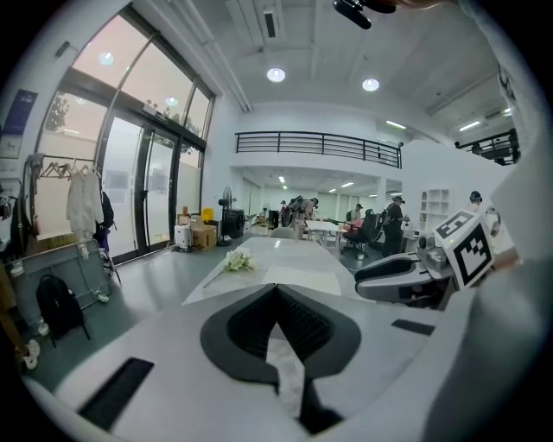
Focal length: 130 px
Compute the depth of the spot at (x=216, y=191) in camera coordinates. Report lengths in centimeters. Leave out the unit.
365.6
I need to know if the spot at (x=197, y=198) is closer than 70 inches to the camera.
no
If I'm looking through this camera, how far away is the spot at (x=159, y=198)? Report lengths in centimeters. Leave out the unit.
209.2
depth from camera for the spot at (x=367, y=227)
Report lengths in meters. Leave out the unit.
2.759
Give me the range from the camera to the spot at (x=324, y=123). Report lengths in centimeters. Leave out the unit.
389.3
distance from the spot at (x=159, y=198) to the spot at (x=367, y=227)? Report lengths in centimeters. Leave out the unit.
462.4
